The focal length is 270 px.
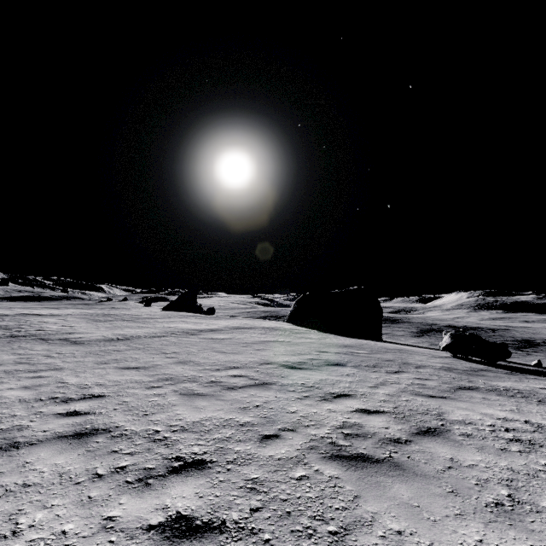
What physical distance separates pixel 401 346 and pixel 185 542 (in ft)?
57.5

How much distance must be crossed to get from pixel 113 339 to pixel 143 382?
10732mm

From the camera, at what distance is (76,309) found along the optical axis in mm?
49125

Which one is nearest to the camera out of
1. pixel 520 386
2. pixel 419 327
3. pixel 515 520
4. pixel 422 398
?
pixel 515 520

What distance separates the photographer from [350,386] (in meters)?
7.38

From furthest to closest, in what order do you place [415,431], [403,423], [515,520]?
[403,423]
[415,431]
[515,520]

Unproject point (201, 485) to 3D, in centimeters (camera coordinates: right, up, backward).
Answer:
(-84, -249, -321)

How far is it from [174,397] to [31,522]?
12.4 ft

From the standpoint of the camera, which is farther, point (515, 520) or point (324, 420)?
point (324, 420)

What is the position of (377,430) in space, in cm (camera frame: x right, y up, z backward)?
(182, -273, -474)

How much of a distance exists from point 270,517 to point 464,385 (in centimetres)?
786

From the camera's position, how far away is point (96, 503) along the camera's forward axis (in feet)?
9.48

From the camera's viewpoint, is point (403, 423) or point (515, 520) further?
point (403, 423)

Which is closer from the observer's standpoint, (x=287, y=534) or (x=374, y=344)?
(x=287, y=534)

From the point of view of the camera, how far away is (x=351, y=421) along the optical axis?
5.11 m

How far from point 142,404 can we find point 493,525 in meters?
5.90

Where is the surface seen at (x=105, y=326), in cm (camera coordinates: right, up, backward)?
(-1461, -465, -2380)

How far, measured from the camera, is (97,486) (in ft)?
10.4

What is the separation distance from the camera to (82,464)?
11.9ft

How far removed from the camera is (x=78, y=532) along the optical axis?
99.0 inches

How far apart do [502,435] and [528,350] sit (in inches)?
2663

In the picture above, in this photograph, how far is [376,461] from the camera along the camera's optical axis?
12.3 feet

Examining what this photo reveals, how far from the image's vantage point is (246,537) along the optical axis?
2.49m
